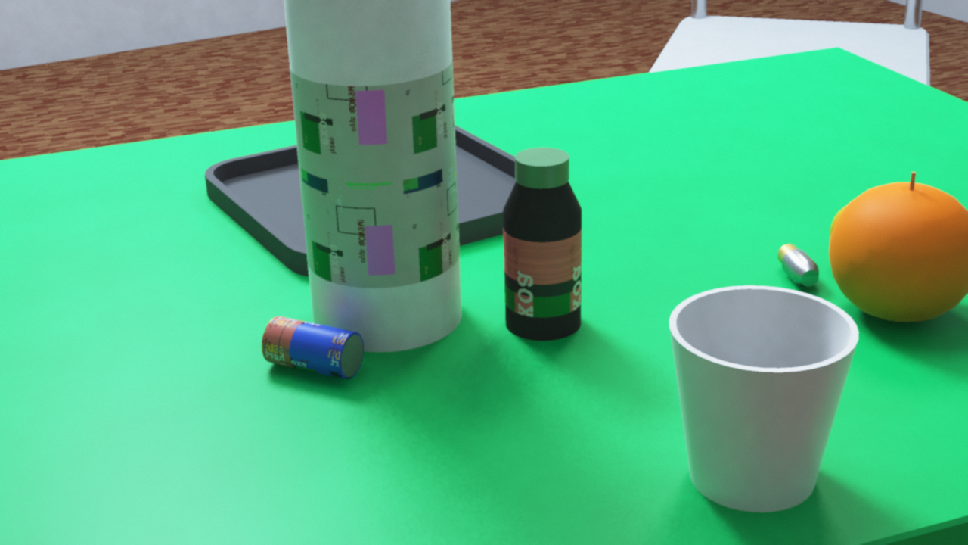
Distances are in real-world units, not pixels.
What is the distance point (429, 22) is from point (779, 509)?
0.974 ft

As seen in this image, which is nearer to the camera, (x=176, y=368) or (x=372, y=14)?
(x=372, y=14)

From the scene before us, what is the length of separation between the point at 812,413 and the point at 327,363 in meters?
0.263

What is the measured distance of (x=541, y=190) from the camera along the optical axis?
71.5 centimetres

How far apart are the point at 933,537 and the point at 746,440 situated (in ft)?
0.315

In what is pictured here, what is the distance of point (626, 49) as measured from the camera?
12.919ft

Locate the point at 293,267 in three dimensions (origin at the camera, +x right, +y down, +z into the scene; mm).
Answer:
(-122, -3, 838)

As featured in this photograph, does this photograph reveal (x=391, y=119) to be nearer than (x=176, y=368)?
Yes

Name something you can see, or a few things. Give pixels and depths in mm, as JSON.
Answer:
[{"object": "bottle", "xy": [542, 248], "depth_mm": 722}, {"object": "cup", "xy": [756, 410], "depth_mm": 561}]

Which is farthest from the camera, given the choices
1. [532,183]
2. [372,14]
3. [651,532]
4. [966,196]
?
[966,196]

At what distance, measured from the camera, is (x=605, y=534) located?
58.2 centimetres

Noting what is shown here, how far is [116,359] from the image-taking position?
0.740 meters

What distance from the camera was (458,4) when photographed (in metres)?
4.503

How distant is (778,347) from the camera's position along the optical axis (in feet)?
2.048

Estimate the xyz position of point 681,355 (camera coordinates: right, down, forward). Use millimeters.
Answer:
(87, 36, 576)

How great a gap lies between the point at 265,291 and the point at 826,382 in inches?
15.03

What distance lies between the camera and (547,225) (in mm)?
716

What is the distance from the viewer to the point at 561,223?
28.26 inches
